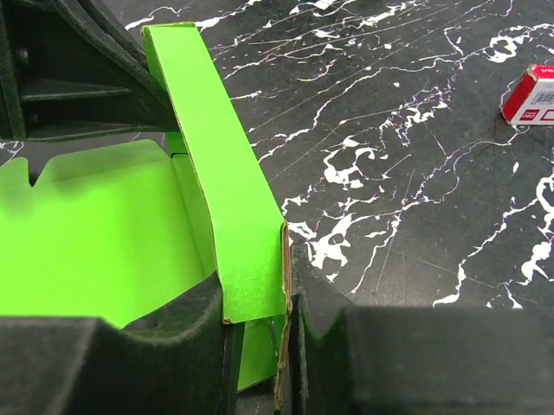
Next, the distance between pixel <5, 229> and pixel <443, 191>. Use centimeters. about 24.9cm
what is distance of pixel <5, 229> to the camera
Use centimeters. about 20.1cm
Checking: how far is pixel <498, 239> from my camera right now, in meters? about 0.209m
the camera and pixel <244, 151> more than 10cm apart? yes
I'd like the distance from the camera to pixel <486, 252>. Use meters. about 0.204m
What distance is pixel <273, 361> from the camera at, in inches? about 6.4in
